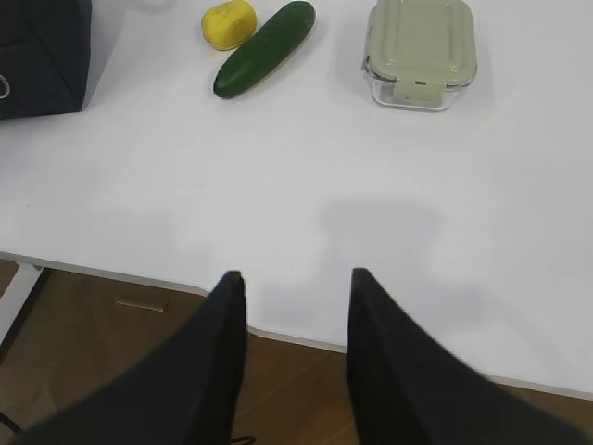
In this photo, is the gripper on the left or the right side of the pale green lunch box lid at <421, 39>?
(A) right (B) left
B
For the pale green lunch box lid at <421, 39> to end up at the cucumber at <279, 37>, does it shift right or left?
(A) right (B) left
B
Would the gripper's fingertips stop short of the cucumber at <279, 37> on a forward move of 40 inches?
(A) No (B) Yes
A
